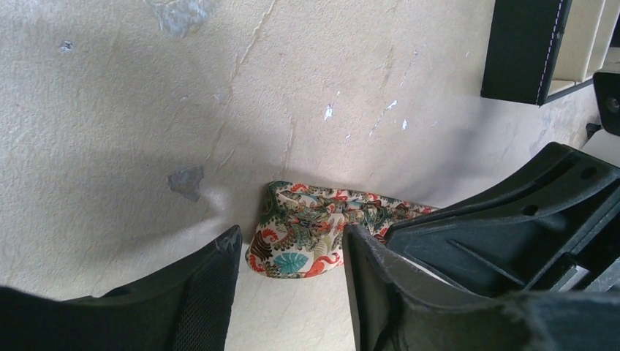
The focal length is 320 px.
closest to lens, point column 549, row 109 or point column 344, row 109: point column 344, row 109
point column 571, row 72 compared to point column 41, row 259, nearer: point column 41, row 259
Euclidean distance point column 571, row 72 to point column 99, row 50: 13.3 inches
